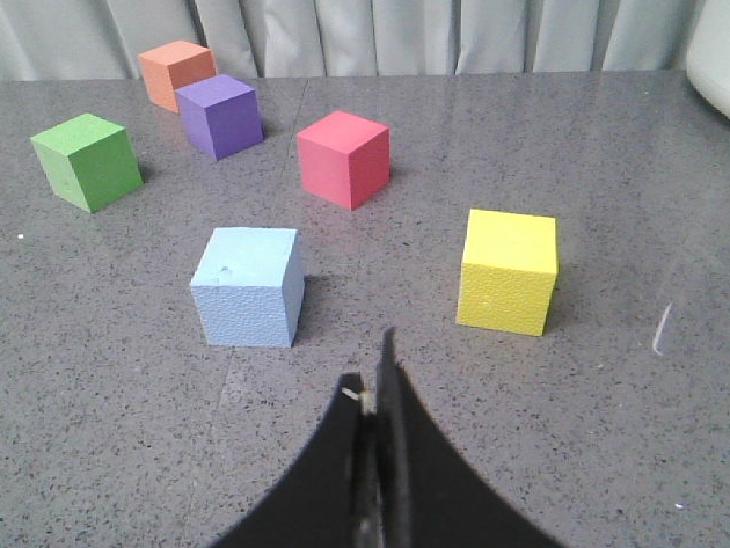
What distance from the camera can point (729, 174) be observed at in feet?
1.798

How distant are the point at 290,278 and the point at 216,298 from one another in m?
0.051

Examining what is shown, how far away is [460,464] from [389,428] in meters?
0.014

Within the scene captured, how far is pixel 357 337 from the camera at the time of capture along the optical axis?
407 millimetres

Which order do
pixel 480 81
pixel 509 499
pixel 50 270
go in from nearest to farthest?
pixel 509 499 → pixel 50 270 → pixel 480 81

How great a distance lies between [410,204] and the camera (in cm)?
52.9

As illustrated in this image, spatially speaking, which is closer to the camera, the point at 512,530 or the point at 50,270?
the point at 512,530

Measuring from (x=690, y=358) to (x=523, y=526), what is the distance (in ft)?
1.232

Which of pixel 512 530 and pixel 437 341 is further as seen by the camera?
pixel 437 341

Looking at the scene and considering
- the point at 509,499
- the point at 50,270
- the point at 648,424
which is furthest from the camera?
the point at 50,270

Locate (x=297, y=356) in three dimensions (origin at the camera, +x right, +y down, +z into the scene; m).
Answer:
(-0.047, 0.057, 0.397)

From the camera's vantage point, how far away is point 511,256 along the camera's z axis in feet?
1.229

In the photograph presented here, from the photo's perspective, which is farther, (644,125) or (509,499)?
(644,125)

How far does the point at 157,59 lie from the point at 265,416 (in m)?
0.481

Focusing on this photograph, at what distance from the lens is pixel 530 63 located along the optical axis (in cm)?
74.7

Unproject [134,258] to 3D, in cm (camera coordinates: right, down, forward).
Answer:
(-19.3, -1.3, 48.0)

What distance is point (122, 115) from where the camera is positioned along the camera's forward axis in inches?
26.96

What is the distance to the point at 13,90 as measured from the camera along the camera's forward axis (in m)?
0.748

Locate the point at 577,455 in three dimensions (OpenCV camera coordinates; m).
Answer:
(0.122, 0.104, 0.334)

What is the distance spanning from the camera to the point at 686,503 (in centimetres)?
31.1

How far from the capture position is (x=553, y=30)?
70.4 centimetres

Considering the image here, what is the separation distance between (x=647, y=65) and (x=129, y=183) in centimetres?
64.3

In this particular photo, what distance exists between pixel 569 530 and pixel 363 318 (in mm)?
189
